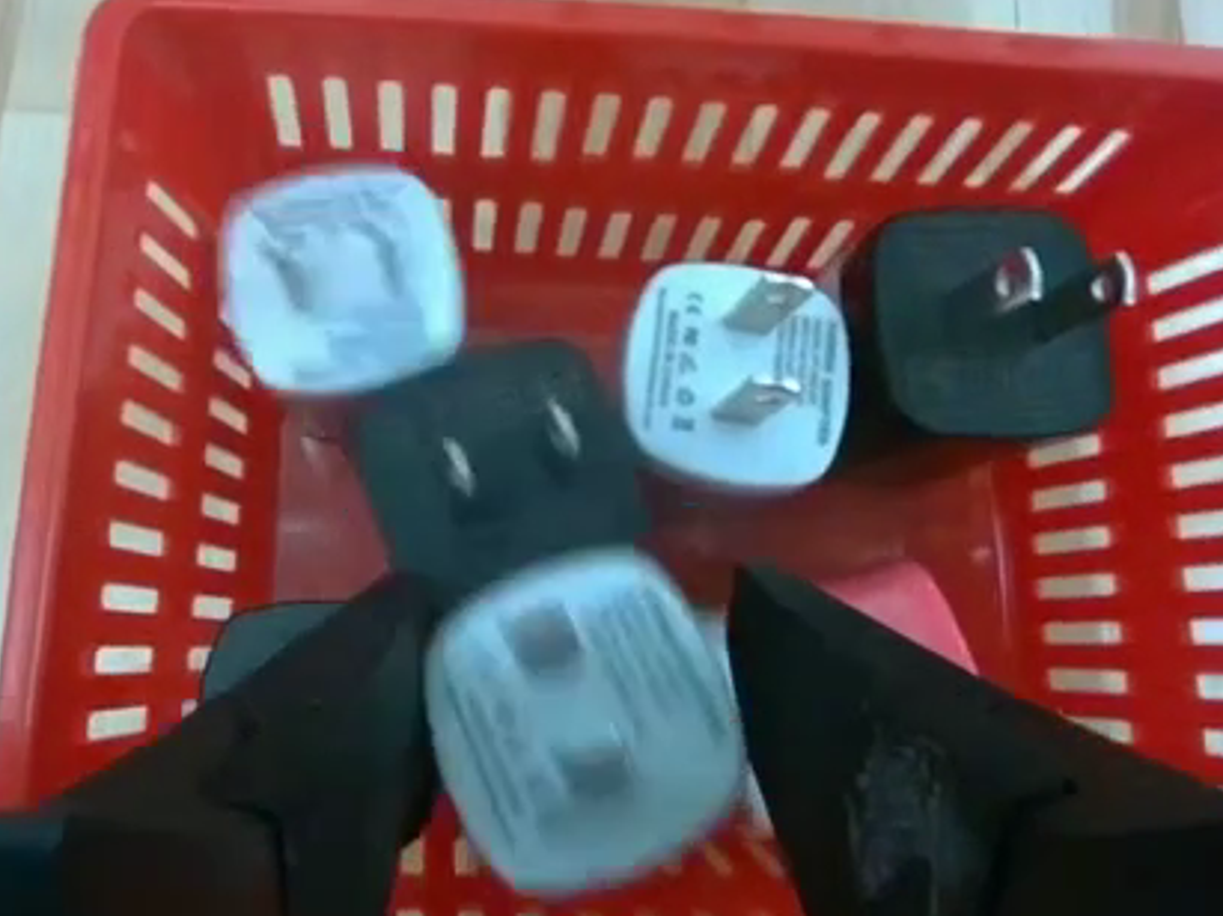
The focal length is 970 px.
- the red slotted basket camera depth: 12.9 cm
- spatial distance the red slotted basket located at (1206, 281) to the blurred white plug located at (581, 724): 10.7 cm
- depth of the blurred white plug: 9.2 cm
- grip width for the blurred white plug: 3.0 cm
